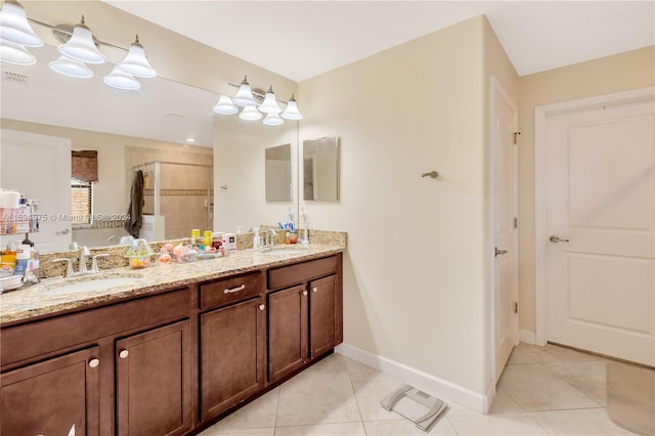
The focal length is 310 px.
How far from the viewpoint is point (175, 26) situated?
76.2 inches

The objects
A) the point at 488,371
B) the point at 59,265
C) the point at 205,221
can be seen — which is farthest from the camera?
the point at 205,221

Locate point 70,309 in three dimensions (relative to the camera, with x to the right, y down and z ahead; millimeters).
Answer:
(-976, 347, 1162)

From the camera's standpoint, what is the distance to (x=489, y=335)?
6.28ft

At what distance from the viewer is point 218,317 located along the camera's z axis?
1669 mm

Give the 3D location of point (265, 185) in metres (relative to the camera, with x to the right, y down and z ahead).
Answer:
(-0.56, -0.29, 2.75)

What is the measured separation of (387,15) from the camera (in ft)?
6.08

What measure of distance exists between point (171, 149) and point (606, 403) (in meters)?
3.23

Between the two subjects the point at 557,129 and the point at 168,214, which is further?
the point at 557,129

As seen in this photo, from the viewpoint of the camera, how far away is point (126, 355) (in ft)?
4.32

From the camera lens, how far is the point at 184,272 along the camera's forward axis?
163 cm

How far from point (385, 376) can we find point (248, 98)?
2.30 metres

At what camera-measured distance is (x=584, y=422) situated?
5.70ft

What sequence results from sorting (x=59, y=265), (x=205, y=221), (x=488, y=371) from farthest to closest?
(x=205, y=221) > (x=488, y=371) > (x=59, y=265)

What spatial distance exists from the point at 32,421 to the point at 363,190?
2096 mm

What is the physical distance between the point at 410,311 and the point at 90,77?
2.44m

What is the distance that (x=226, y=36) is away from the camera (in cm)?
206

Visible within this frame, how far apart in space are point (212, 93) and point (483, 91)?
1821 mm

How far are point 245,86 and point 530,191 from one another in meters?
2.56

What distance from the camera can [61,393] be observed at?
45.6 inches

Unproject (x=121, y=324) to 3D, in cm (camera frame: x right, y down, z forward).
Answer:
(-88, 46, 130)

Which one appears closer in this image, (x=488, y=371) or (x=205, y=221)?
(x=488, y=371)
